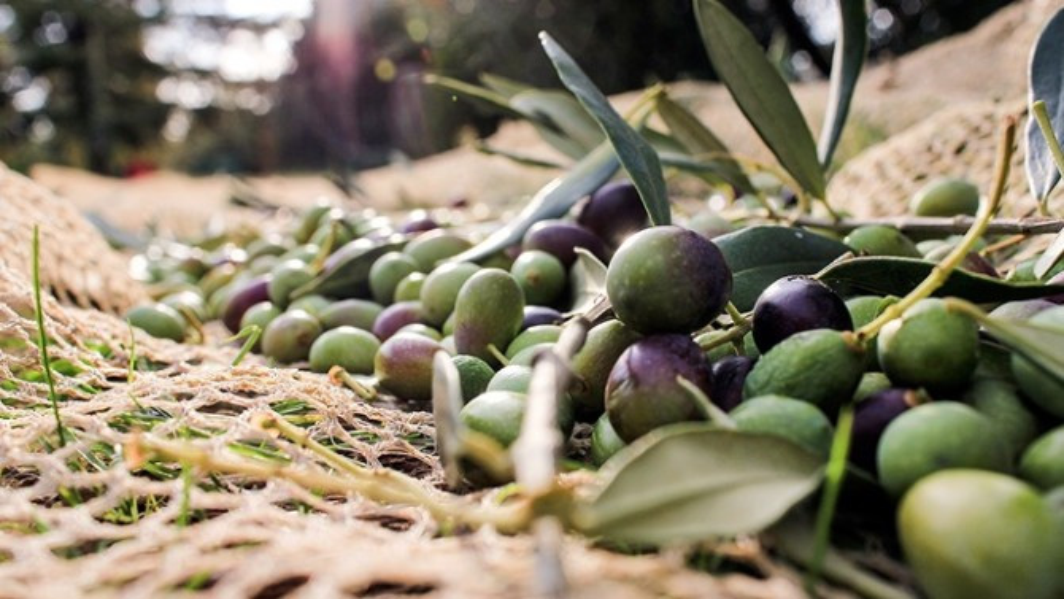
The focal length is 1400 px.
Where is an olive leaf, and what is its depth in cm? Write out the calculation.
Pixel: (699, 486)
Opposite edges: (578, 515), (823, 464)
Apparent size = √((823 − 578)² + (515 − 464)²) = 250 px
Real size ≈ 3.6 cm
Depth = focal length × real size ÷ apparent size = 1400 × 3.6 ÷ 250 = 20.2 cm
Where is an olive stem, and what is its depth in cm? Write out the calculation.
Pixel: (961, 247)
Opposite edges: (863, 340), (1015, 119)
Apparent size = √((1015 − 863)² + (340 − 119)²) = 268 px
Real size ≈ 4.5 cm
Depth = focal length × real size ÷ apparent size = 1400 × 4.5 ÷ 268 = 23.5 cm
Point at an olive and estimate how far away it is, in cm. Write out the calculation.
Pixel: (937, 444)
Opposite edges: (875, 456), (999, 434)
Apparent size = √((999 − 875)² + (456 − 434)²) = 126 px
Real size ≈ 1.9 cm
Depth = focal length × real size ÷ apparent size = 1400 × 1.9 ÷ 126 = 21.1 cm
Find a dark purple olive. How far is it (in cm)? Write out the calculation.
Pixel: (655, 385)
Opposite edges: (613, 426), (696, 343)
Apparent size = √((696 − 613)² + (426 − 343)²) = 117 px
Real size ≈ 2.0 cm
Depth = focal length × real size ÷ apparent size = 1400 × 2.0 ÷ 117 = 23.9 cm
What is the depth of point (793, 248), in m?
0.314
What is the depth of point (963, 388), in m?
0.237
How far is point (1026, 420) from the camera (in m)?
0.228
